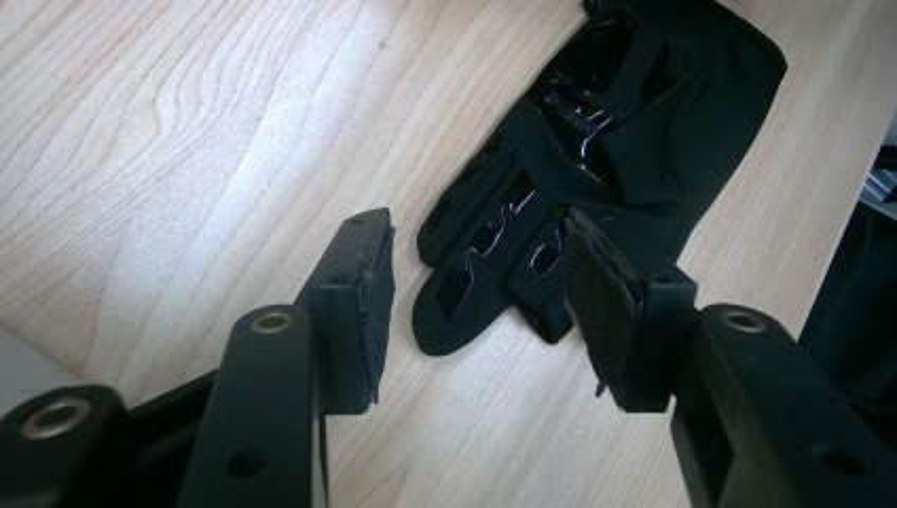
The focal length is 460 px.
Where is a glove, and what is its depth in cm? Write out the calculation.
Position in the image: (620, 140)
Endpoints: (503, 121), (673, 257)
Span in pixels = √((673 − 503)² + (257 − 121)²) = 218 px
True span ≈ 9.4 cm
Distance from the camera = focal length × true span ÷ span in pixels = 460 × 9.4 ÷ 218 = 19.8 cm
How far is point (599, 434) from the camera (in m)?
0.186
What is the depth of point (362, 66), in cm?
19.5
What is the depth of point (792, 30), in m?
0.250
